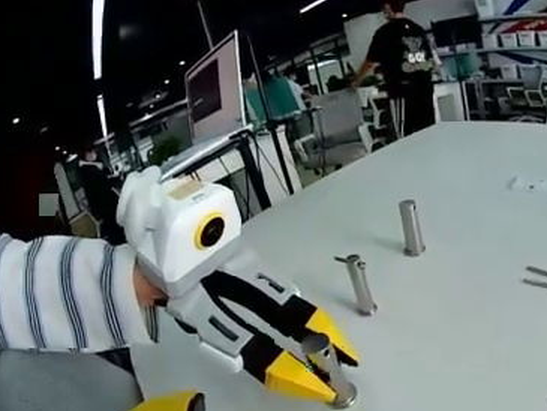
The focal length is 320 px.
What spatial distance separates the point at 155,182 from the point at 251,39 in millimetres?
2011

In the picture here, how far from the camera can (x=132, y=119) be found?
4.751 metres

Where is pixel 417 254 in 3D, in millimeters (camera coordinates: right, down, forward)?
(165, 55, 336)

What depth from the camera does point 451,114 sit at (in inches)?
135.44

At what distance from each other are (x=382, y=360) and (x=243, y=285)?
12.7 cm

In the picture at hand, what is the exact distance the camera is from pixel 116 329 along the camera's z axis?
24.1cm

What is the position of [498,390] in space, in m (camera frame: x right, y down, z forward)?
(0.147, 0.124, 0.147)

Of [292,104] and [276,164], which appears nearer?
[292,104]

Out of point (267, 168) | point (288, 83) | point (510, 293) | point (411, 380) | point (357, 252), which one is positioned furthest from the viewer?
point (267, 168)

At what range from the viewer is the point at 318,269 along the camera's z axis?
1.282 ft

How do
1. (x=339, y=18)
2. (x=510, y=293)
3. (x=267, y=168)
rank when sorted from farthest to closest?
(x=339, y=18) → (x=267, y=168) → (x=510, y=293)

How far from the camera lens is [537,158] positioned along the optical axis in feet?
1.586

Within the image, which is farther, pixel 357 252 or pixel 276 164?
pixel 276 164

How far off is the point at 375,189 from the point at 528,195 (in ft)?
0.932

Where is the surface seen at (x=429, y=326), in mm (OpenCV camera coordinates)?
(131, 103, 233)

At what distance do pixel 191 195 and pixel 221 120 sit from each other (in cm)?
64.8

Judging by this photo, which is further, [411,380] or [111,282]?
[111,282]

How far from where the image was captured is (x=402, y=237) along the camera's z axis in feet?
1.270

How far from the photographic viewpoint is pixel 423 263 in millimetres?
319

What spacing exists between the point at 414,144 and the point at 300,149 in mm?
1886

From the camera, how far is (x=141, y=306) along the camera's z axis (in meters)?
0.245

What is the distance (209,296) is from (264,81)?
6.368 feet

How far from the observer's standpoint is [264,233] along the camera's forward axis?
0.573m
